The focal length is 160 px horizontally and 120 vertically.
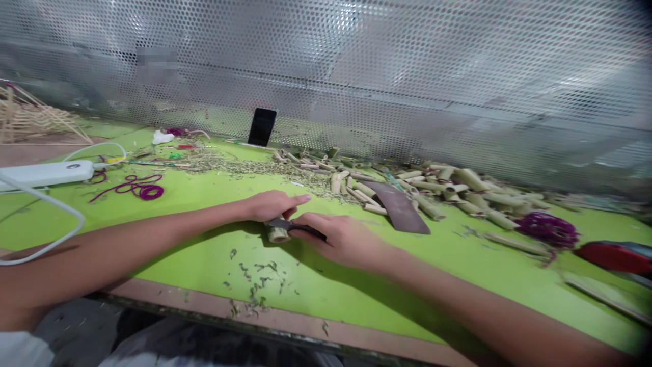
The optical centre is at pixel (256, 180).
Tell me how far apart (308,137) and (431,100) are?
32.7cm

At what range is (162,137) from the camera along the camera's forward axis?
50.9cm

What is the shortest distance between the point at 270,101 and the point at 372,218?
513 mm

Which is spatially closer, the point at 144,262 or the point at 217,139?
the point at 144,262

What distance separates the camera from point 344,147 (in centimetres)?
59.1

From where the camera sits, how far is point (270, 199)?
0.26 meters

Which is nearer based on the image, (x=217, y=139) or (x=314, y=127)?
(x=314, y=127)

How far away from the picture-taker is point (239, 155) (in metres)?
0.53

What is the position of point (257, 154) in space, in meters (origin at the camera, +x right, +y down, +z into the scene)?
(0.005, -0.118, 0.547)

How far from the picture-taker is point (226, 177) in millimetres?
412

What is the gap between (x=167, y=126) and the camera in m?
0.64

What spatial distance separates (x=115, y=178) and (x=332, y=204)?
486mm

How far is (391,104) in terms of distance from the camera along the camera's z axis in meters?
0.46

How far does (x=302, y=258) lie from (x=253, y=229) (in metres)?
0.10

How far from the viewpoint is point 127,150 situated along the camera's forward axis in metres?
0.45

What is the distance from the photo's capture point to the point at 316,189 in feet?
1.37

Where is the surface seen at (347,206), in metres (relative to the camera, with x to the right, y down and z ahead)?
(0.215, 0.079, 0.382)

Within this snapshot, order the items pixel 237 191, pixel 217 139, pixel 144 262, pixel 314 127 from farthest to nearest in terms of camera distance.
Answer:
pixel 217 139 > pixel 314 127 > pixel 237 191 > pixel 144 262

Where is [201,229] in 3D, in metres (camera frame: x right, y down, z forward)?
(-0.075, 0.090, 0.225)

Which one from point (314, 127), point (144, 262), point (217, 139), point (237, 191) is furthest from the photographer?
point (217, 139)

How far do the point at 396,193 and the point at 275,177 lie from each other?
1.002 ft

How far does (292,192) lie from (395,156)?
500 mm
